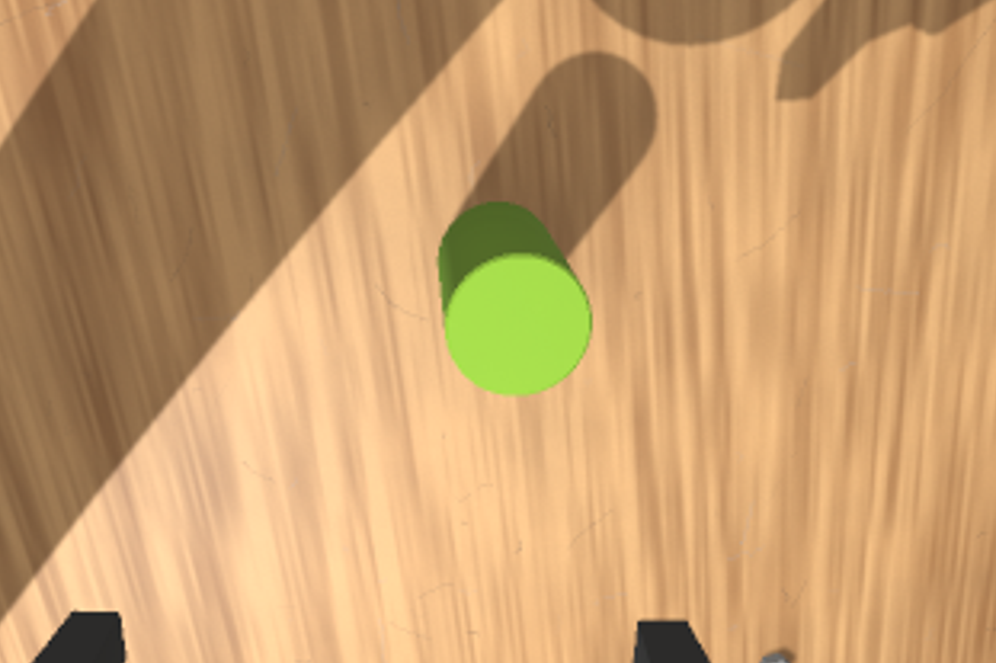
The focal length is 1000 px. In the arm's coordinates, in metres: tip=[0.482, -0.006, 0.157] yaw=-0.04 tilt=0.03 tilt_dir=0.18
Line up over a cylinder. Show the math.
Cylinder: pixel (510, 302)
Going straight down, the gripper lands at: (392, 369)
Offset right in the picture ≈ 0.027 m
Offset up in the picture ≈ 0.038 m
Picture right, in the arm's axes = (cos(yaw), sin(yaw)) = (cos(-0.04), sin(-0.04)) = (0.999, -0.040)
Picture up, in the arm's axes = (-sin(yaw), cos(yaw)) = (0.040, 0.999)
Move = offset right × picture right + offset up × picture up = 0.027 × (0.999, -0.040) + 0.038 × (0.040, 0.999) = (0.028, 0.037) m
Target = tip + move = (0.482, -0.006) + (0.028, 0.037) = (0.510, 0.031) m
Length of the move = √(0.028² + 0.037²) = 0.046 m
Lined up before the move (within 0.02 m)? 0.046 ≥ 0.02, so no
